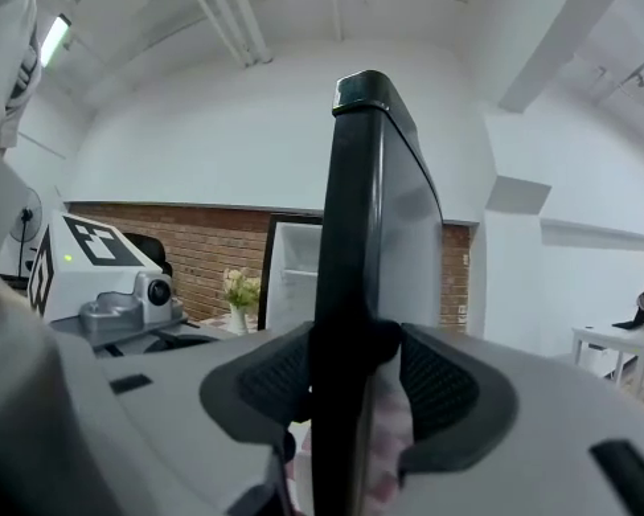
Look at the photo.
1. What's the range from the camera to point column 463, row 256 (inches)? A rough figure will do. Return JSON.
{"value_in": 41}
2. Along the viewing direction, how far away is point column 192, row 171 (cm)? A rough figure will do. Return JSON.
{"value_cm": 137}
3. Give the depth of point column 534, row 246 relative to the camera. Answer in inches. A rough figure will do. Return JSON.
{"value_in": 30}
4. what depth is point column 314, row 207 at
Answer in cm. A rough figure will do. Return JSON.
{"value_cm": 112}
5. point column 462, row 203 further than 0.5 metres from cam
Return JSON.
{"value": true}
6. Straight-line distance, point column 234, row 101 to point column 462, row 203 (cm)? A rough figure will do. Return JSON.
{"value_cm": 190}
